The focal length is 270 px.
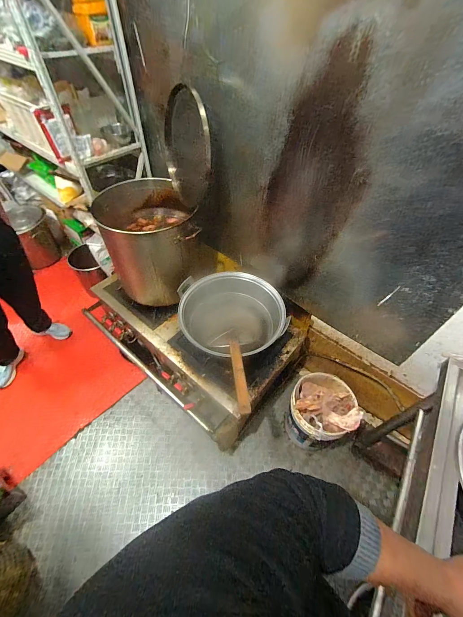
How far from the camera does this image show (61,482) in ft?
4.359

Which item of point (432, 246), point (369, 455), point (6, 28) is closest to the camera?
point (432, 246)

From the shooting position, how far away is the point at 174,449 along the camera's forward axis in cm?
144.0

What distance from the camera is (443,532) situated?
579mm

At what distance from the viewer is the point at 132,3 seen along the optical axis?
1.068 m

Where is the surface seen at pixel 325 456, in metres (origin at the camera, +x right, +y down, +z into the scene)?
(0.471, 0.737, 1.342)

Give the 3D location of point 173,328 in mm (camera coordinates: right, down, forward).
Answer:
(-316, 109, 1464)

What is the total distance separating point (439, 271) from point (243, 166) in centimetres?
86.1

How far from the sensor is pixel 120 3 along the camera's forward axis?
3.537 feet

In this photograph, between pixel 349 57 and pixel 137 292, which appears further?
pixel 137 292

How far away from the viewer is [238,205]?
1335mm

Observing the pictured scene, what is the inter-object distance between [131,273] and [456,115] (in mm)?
1340

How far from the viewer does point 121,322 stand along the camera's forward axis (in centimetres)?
158.0

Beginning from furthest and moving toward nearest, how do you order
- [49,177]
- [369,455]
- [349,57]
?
[49,177] > [369,455] > [349,57]

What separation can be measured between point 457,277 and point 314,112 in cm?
69.5

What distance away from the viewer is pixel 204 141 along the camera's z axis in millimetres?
1015

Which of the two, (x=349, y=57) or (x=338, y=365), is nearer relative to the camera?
(x=349, y=57)

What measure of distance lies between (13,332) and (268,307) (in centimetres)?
152.7

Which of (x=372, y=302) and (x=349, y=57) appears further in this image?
(x=372, y=302)

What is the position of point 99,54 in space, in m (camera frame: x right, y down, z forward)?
(-0.563, -1.086, 1.147)

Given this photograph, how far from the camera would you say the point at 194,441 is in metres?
1.477

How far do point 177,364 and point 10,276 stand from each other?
41.05 inches

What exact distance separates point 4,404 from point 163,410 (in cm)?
95.4
